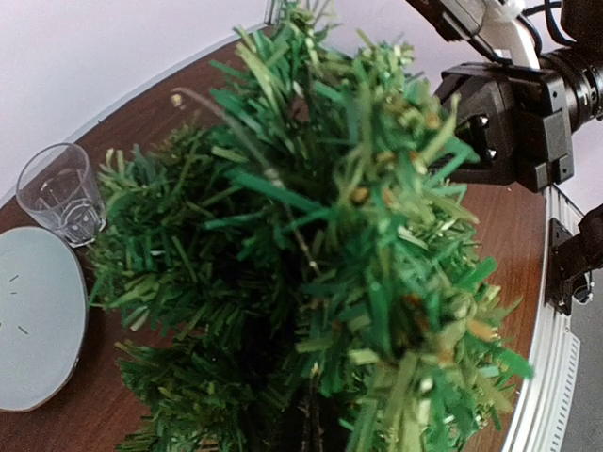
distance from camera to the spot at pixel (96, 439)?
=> Approximately 20.8 cm
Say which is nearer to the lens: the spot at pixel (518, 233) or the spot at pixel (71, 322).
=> The spot at pixel (71, 322)
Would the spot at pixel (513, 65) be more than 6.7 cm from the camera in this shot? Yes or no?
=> Yes
